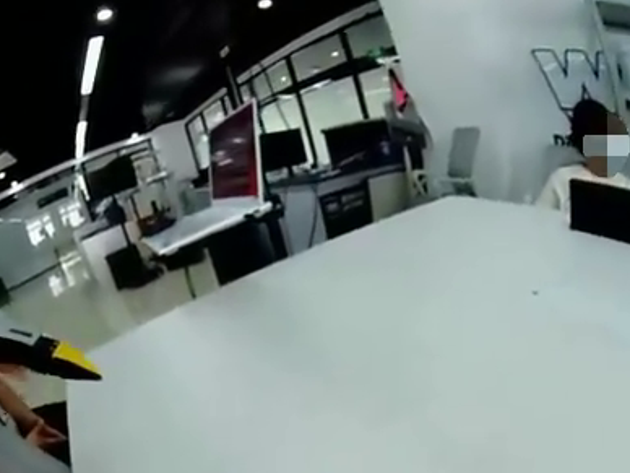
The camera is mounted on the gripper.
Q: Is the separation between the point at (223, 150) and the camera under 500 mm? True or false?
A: false
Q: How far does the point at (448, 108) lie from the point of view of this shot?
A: 2155 mm
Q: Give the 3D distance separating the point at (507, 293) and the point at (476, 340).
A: 133 mm
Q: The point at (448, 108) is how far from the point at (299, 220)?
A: 1323 mm
